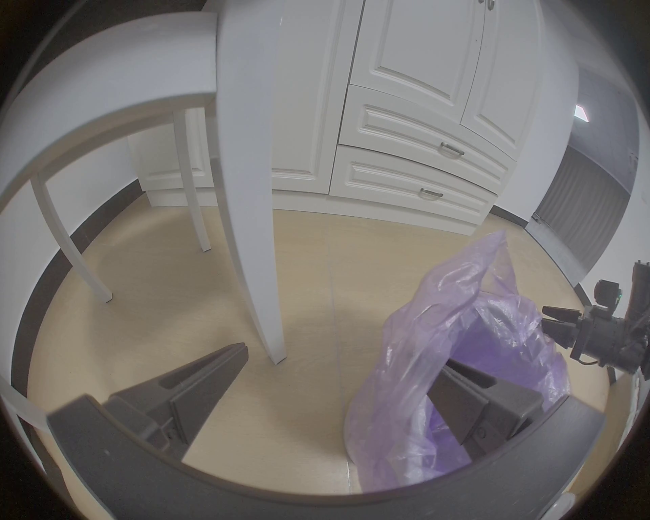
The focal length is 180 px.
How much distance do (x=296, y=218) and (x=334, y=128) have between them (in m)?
0.326

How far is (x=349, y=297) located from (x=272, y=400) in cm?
27.0

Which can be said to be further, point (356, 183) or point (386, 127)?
point (356, 183)

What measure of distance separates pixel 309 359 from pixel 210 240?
443mm

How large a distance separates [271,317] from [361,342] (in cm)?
23.8

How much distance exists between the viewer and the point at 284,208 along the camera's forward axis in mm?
649

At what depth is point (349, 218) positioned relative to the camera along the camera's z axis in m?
0.676

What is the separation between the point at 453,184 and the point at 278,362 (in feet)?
2.675

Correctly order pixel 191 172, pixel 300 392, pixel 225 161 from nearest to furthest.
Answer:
pixel 225 161 → pixel 300 392 → pixel 191 172

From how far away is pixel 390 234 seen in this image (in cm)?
64.1

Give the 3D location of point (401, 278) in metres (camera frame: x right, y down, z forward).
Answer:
(0.220, 0.049, 0.481)

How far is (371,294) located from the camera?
0.427 m

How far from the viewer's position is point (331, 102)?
39.1 centimetres

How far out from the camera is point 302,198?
62.7cm

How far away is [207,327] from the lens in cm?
30.2

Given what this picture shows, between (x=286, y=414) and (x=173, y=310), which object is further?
(x=173, y=310)

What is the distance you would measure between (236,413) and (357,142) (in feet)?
2.334

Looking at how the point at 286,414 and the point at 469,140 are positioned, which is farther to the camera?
the point at 469,140

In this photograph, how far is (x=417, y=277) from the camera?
1.620 ft

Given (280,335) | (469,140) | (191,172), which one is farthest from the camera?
(469,140)

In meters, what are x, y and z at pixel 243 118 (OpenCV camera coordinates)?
(-0.033, -0.058, 0.055)

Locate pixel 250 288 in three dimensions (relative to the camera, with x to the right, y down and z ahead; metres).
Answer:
(-0.055, 0.021, 0.123)

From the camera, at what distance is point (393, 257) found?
542 mm
